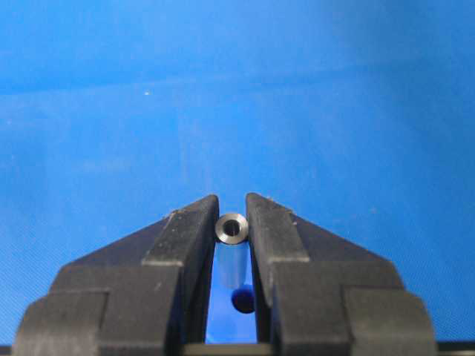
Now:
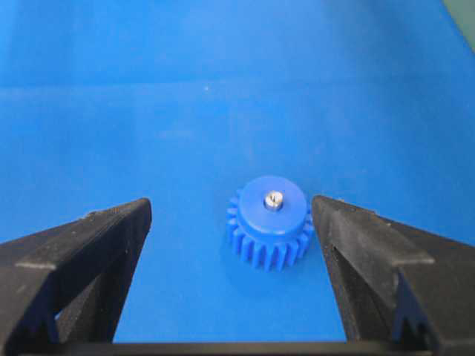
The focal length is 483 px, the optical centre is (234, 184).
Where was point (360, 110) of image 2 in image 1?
[361, 114]
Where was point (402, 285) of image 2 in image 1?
on the gripper
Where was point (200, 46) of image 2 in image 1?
[137, 27]
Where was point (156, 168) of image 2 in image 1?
[74, 224]
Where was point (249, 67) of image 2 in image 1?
[206, 55]
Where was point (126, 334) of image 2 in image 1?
out of view
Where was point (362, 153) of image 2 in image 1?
[368, 181]
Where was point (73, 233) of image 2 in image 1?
on the gripper
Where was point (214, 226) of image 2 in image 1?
hidden
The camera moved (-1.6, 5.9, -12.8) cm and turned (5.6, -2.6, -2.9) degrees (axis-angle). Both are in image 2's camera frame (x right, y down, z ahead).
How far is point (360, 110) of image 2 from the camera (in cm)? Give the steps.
Same point in image 1: (361, 114)
Lens distortion: small
Without the rotation = (361, 114) rotated by (-5.6, 2.6, 2.9) degrees = (386, 168)
Parallax in y = 168 - 110 = 58 px
Pixels from centre = 168 - 184 = -16 px
Depth = (focal length * move down - pixels from centre * move ahead) / parallax = (483 * 5.9 - (-16) * (-12.8)) / 58 = (2849.7 - 204.8) / 58 = 2644.9 / 58 = 45.6 cm
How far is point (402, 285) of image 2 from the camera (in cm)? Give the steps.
Same point in image 1: it moves with the camera, so can't triangulate
Depth ≈ 8.9 cm
